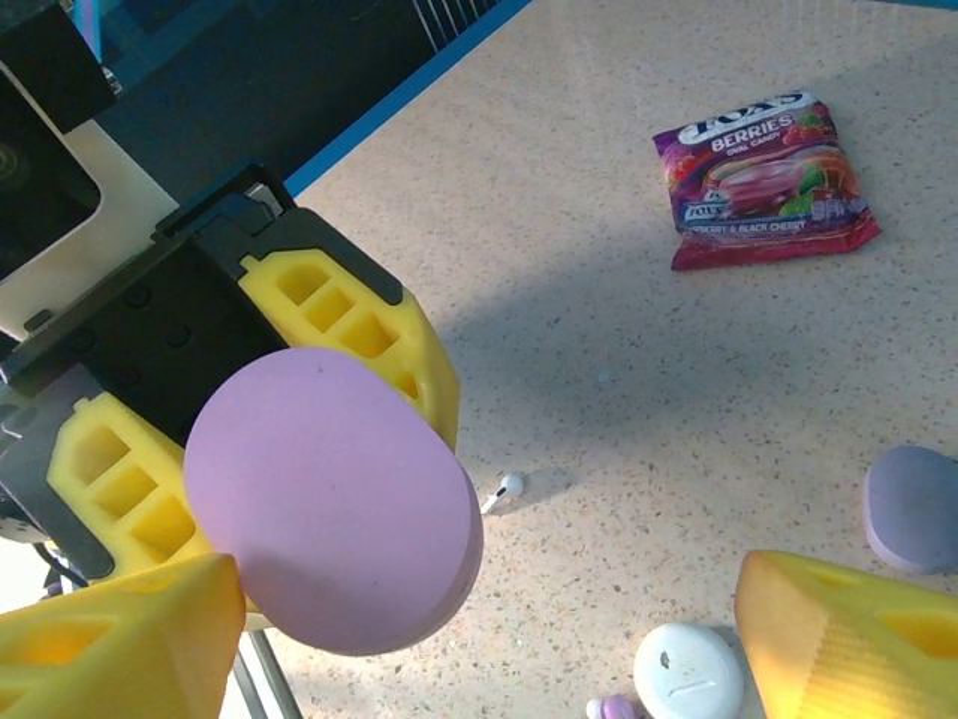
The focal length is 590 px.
<question>Which of the white earbud near (511, 487) or the snack packet near (764, 183) would a right-to-left scan of the image pass over second?</question>
<answer>the white earbud</answer>
<question>Drawing a vertical line through the snack packet near (764, 183), how many of the white earbud near (511, 487) and the snack packet near (764, 183) lie strictly to its right in the picture: one or none?</question>
<answer>none</answer>
